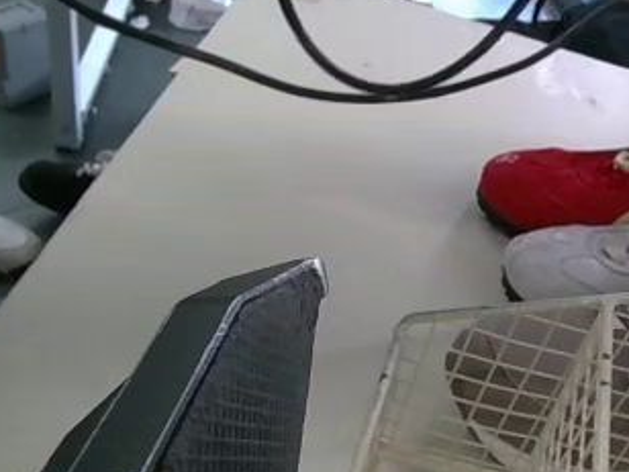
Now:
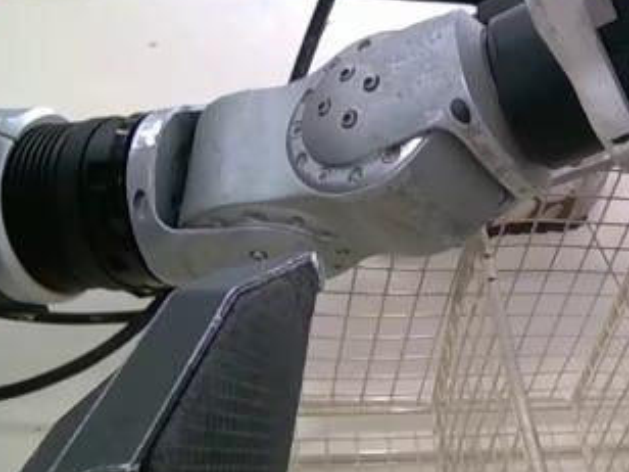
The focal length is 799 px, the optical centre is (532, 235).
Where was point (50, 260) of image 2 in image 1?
moved
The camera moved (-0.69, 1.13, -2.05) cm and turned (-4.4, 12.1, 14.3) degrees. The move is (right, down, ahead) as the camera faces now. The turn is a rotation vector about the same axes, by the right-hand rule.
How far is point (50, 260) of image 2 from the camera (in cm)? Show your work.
Same point in image 1: it moved, so can't triangulate
Depth by eye ≈ 23.4 cm
